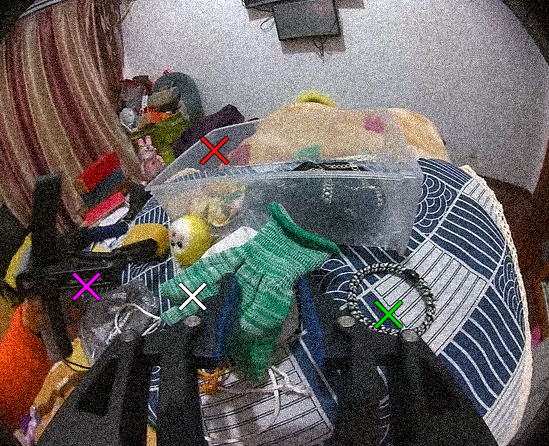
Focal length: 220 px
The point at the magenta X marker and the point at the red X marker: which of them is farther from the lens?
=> That would be the point at the red X marker.
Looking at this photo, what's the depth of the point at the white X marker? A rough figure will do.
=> The depth is 112 millimetres.
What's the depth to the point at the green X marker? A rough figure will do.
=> It's 126 millimetres away.
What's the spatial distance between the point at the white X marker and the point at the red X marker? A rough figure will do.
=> About 258 millimetres apart.
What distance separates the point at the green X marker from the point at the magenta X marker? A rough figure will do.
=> Looks like 249 millimetres.
